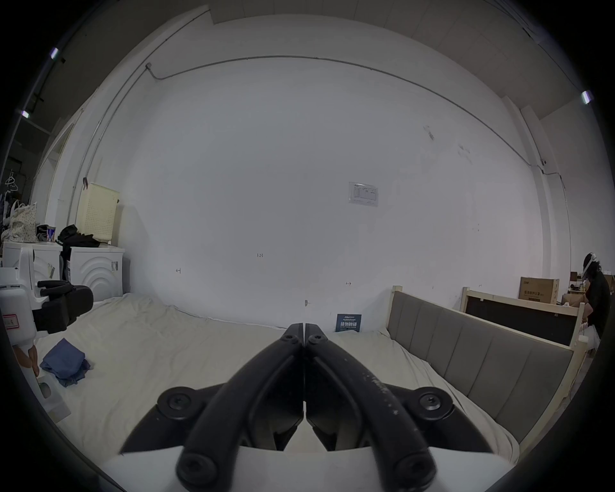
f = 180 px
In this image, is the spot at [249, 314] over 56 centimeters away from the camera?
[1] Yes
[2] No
[1] Yes
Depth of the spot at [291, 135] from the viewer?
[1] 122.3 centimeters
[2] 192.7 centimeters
[1] 122.3 centimeters
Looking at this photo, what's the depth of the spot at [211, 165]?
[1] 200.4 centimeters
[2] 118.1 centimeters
[2] 118.1 centimeters
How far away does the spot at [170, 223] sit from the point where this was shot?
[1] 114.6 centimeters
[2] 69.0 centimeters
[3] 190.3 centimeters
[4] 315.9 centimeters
[1] 114.6 centimeters
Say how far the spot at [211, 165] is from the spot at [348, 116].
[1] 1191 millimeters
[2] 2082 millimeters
[1] 1191 millimeters
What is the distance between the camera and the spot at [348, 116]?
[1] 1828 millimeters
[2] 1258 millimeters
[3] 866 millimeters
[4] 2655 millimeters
[2] 1258 millimeters
